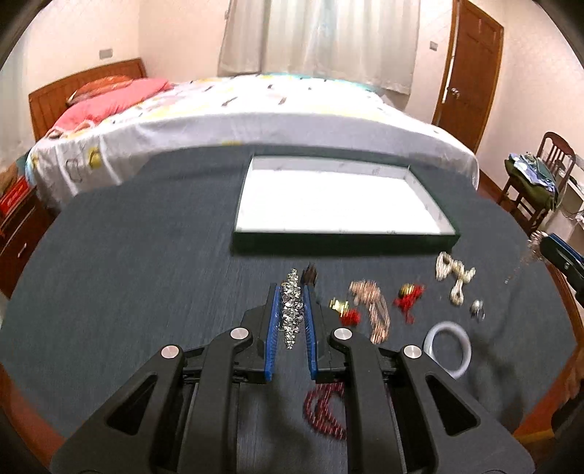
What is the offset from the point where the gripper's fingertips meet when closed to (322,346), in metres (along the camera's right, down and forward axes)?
(0.011, 0.005, -0.057)

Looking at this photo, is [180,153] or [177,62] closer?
[180,153]

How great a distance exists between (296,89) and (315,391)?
1146 millimetres

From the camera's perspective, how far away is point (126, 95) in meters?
0.824

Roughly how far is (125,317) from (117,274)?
0.069m

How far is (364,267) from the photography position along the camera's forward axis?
26.3 cm

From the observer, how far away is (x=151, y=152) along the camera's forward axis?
0.554 meters

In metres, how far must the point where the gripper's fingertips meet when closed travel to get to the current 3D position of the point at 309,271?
0.116

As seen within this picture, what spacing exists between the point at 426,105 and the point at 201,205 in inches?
90.97

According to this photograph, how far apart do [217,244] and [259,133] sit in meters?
0.399

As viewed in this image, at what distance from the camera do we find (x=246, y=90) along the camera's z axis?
0.885m

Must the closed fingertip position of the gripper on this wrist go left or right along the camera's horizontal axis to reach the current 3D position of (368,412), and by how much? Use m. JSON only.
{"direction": "right", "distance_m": 0.020}

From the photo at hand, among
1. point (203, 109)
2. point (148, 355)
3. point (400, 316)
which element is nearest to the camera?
point (148, 355)

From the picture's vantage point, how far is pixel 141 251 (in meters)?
0.254

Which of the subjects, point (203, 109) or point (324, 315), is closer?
point (324, 315)

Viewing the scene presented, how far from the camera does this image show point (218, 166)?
44.4 cm

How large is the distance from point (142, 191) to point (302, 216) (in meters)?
0.309

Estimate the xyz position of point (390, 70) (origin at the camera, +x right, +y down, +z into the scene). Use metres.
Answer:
(0.829, -1.406, 1.397)

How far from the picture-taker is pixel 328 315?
0.091 m

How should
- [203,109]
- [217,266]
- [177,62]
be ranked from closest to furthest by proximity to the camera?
[217,266]
[203,109]
[177,62]

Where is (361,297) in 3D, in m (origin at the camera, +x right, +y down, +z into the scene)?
(0.075, 0.067, 0.229)

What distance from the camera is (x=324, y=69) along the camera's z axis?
4.799 ft

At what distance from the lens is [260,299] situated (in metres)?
0.225

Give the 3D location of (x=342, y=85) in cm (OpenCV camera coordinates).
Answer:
(38.9, -116.7, 143.5)

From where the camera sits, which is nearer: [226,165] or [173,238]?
[173,238]

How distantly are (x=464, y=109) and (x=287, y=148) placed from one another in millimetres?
2358

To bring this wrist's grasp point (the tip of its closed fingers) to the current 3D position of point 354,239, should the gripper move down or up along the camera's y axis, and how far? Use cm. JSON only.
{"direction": "up", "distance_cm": 3.0}
